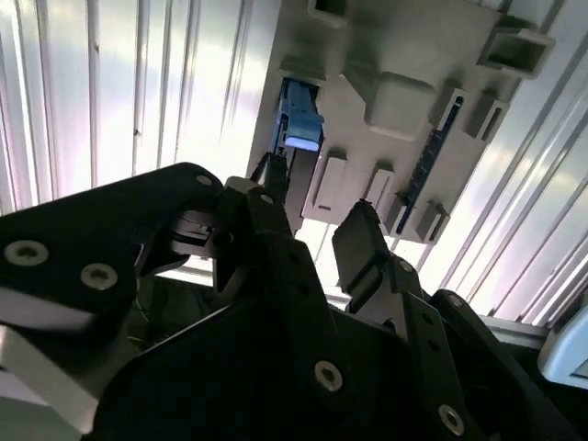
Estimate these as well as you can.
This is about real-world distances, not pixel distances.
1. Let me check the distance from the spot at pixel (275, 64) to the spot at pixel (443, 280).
12.1 inches.
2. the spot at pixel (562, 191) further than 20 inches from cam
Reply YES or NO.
NO.
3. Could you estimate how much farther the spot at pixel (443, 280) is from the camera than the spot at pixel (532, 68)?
6.3 inches.
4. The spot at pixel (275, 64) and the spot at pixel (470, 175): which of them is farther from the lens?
The spot at pixel (470, 175).
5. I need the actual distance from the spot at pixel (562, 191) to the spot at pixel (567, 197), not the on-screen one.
0.4 inches.
